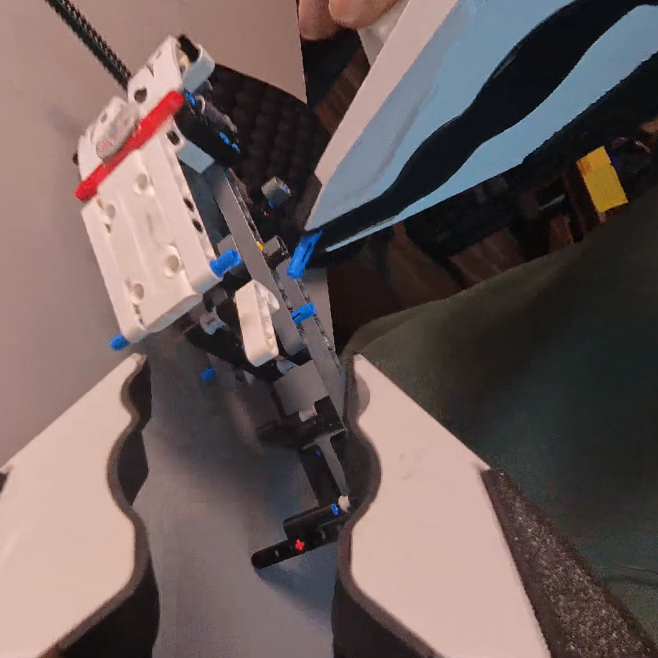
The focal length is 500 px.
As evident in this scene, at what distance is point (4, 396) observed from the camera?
6.08 inches

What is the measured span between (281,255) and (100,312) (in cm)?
8.1

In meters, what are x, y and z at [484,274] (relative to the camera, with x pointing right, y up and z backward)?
(0.816, 0.257, -2.994)

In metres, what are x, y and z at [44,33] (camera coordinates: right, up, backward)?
(-0.134, 0.134, -0.242)

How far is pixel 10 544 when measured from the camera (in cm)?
6.7

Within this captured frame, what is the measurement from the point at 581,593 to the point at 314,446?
0.136m

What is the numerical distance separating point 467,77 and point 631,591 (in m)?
0.201

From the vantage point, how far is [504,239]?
3.319m

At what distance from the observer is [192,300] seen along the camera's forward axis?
0.156 meters

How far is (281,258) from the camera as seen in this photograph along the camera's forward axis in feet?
0.604

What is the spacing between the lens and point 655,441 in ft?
0.755

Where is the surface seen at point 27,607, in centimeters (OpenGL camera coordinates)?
(-4.1, -3.8, -5.8)

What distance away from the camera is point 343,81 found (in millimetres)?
2603

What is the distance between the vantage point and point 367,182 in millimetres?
147

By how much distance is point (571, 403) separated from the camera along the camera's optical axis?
0.260 metres
